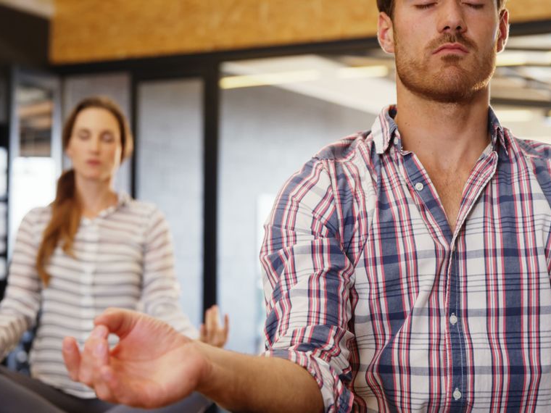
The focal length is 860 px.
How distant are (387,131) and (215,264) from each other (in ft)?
12.3

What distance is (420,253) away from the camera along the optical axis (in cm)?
131

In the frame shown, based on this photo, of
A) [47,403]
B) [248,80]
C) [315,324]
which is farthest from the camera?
[248,80]

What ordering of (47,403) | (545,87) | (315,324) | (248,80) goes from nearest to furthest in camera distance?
(315,324), (47,403), (545,87), (248,80)

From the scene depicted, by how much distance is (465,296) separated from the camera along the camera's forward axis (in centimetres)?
131

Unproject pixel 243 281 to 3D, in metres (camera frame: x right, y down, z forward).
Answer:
(-0.19, 0.45, 5.16)

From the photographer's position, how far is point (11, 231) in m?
5.16

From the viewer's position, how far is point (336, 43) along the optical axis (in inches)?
191

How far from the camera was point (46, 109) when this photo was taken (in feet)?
18.2

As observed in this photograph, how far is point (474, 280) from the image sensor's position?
131cm

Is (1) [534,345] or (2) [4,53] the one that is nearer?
(1) [534,345]

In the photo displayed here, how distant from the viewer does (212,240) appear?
5.11m

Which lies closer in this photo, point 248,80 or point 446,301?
point 446,301

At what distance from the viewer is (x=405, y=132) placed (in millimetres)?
1439

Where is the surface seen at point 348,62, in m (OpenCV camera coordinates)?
(0.41, -0.82, 4.90)

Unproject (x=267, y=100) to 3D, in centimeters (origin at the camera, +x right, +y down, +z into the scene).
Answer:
(-5, -65, 522)

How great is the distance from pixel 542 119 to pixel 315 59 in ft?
4.38

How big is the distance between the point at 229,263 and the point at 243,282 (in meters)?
0.14

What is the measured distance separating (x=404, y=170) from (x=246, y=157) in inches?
157

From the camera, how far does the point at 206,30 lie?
17.0ft

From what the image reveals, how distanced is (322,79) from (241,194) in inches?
33.7

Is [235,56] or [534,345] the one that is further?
[235,56]

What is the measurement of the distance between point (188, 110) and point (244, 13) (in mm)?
684
